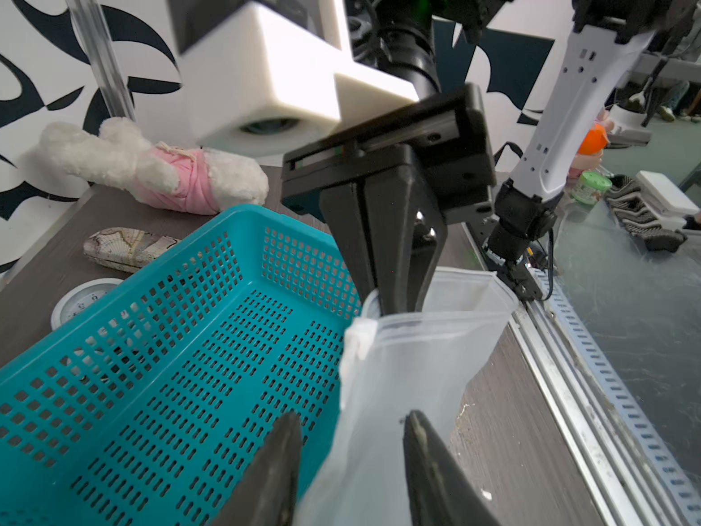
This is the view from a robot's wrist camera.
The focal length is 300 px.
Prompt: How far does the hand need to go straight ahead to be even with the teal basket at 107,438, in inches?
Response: 4.8 in

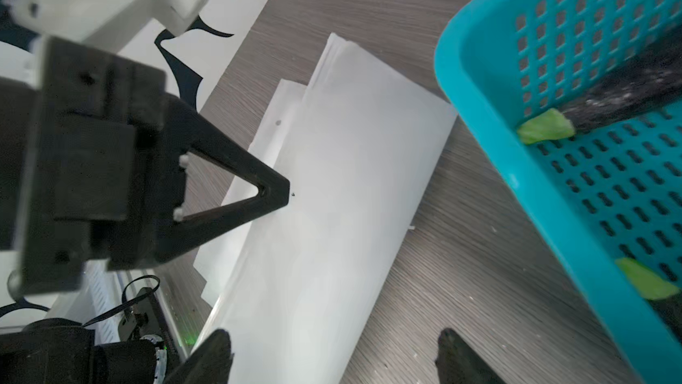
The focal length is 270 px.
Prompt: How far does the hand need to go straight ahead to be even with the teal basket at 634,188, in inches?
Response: 3.5 in

